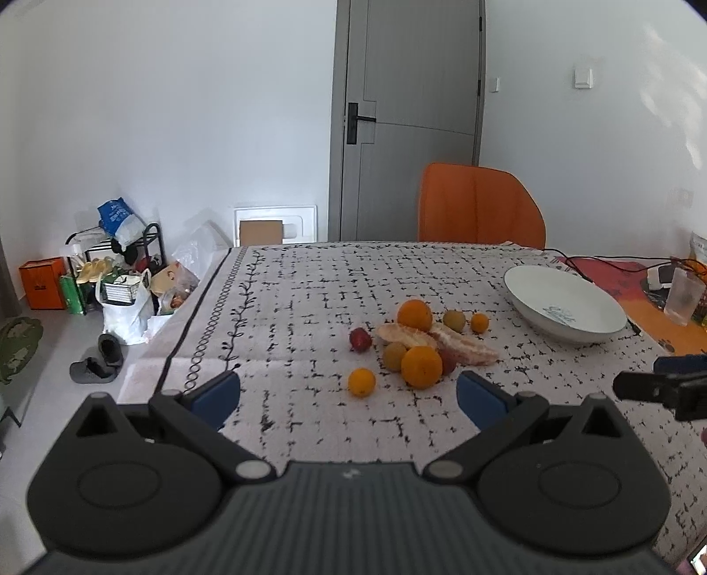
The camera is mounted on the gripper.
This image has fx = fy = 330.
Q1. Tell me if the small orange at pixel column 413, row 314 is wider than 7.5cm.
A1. No.

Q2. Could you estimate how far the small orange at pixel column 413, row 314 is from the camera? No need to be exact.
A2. I'd estimate 36cm.

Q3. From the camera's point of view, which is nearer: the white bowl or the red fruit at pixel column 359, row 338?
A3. The nearer one is the red fruit.

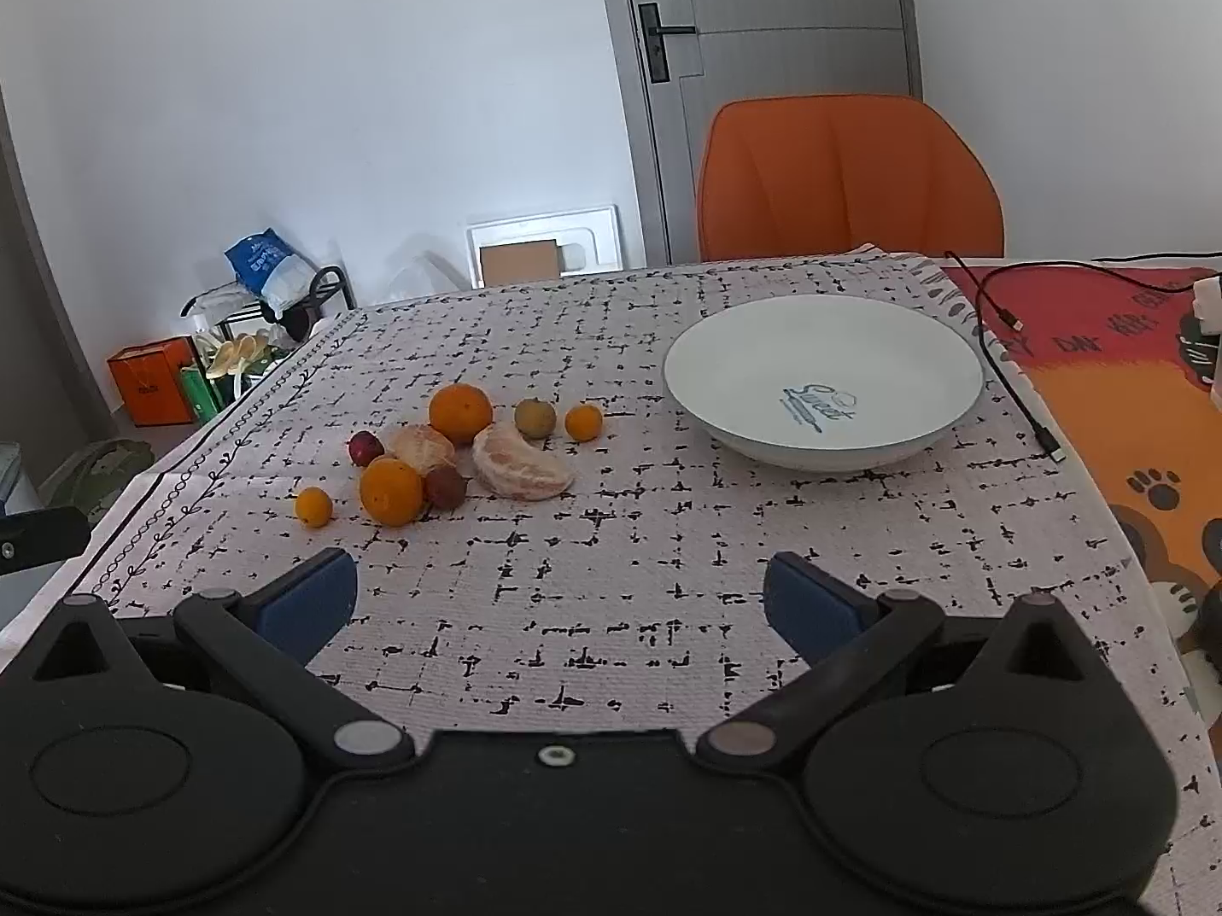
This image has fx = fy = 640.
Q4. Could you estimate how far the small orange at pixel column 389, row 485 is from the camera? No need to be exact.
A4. I'd estimate 36cm.

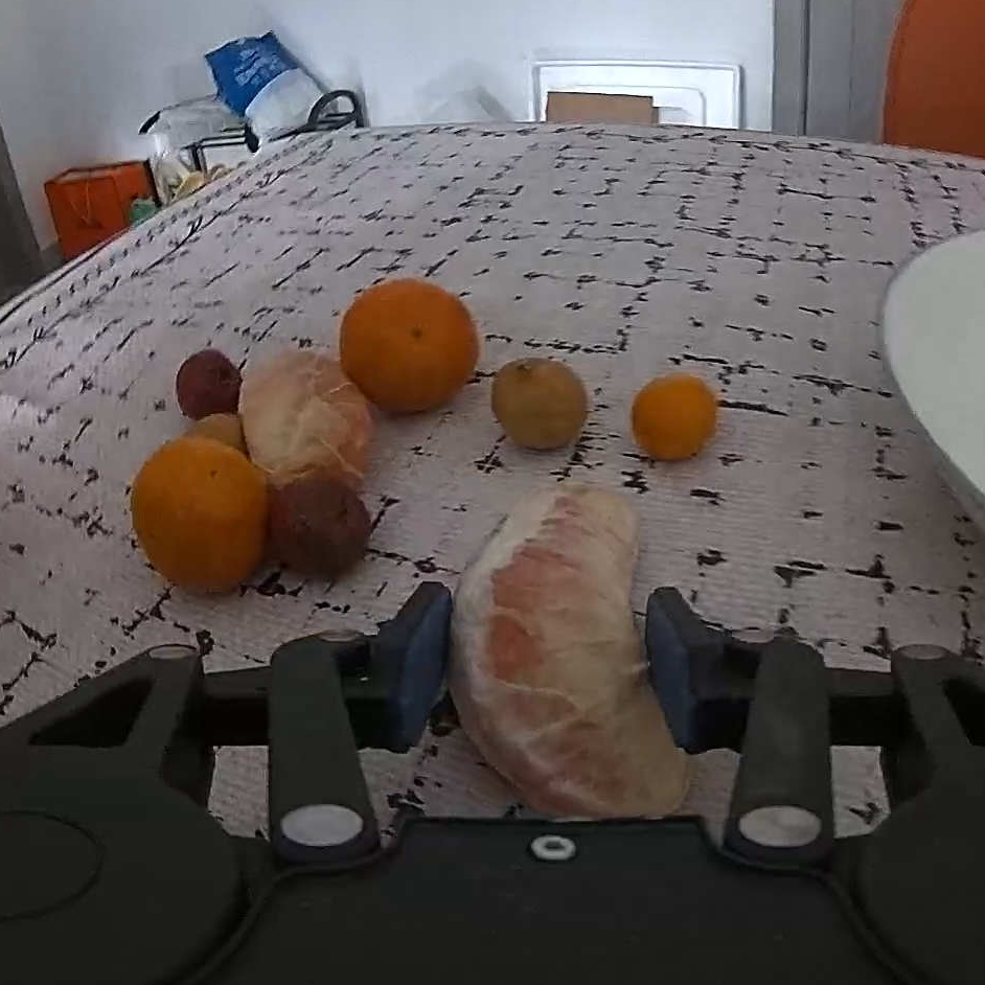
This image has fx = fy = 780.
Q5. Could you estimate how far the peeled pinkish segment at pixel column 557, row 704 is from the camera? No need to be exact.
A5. I'd estimate 11cm.

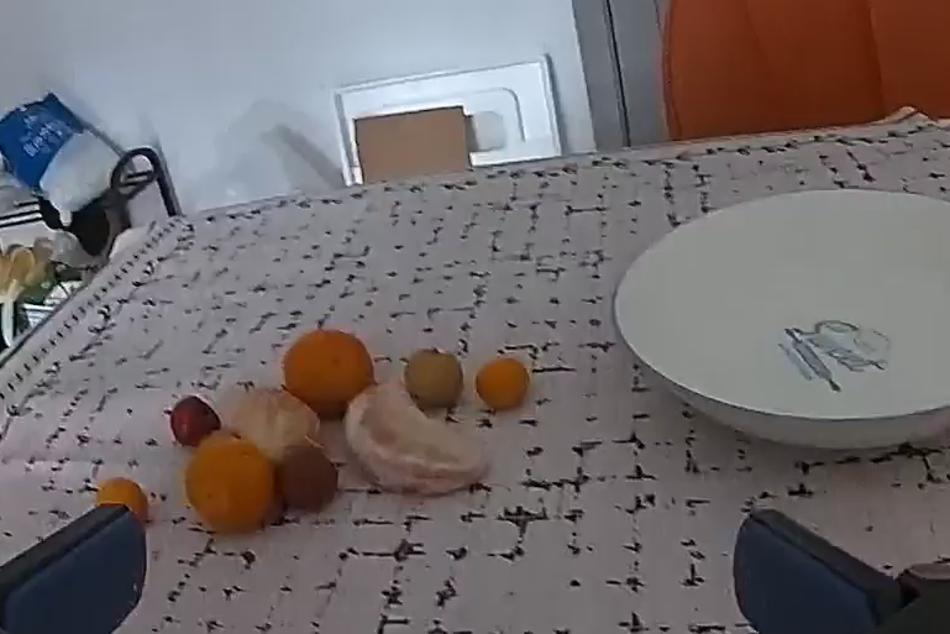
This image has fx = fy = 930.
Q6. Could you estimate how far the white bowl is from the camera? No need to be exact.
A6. I'd estimate 43cm.

